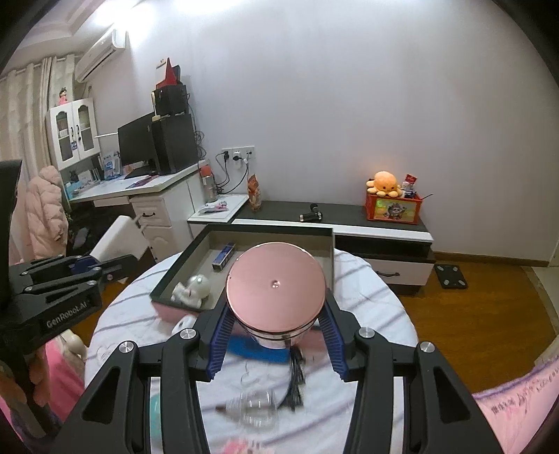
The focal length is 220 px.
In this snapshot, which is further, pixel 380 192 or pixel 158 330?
pixel 380 192

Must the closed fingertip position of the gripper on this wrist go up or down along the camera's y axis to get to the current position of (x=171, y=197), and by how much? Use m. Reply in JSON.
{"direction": "up", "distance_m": 0.277}

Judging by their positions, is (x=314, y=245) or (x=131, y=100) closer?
(x=314, y=245)

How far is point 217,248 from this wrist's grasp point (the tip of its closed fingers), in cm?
37.8

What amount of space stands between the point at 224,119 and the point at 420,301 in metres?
1.722

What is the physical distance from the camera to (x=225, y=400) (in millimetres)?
207

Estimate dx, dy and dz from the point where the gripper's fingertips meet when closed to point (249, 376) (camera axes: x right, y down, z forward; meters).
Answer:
(-0.034, 0.140, 0.108)

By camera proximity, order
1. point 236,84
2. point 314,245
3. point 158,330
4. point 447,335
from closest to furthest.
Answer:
point 158,330 < point 314,245 < point 447,335 < point 236,84

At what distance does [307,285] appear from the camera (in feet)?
0.318

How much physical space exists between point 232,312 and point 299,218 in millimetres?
1154

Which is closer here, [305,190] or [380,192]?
[380,192]

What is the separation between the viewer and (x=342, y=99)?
102.0 centimetres

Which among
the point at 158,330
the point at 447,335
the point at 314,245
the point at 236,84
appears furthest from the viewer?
the point at 236,84

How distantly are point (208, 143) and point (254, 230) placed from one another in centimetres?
120.7

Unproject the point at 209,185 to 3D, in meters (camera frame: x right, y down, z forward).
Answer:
(-0.456, -0.375, 1.413)

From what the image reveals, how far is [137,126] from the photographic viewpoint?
122.8 centimetres

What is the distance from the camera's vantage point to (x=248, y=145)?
4.342 ft

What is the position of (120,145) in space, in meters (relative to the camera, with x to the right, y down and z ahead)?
(-1.325, -0.799, 1.354)

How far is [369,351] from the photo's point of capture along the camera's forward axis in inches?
2.46

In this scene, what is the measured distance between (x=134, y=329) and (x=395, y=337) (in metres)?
0.424

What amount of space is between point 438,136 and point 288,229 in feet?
4.185

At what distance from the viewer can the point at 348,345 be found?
0.224ft

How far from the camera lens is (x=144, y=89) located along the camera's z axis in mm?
1204

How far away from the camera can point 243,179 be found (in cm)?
145.7

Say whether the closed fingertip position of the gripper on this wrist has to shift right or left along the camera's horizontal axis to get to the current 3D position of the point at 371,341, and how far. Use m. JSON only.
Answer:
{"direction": "right", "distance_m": 0.034}

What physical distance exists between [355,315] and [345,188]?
1.157 m

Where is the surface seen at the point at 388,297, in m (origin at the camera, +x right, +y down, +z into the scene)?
(0.193, 0.099, 0.323)
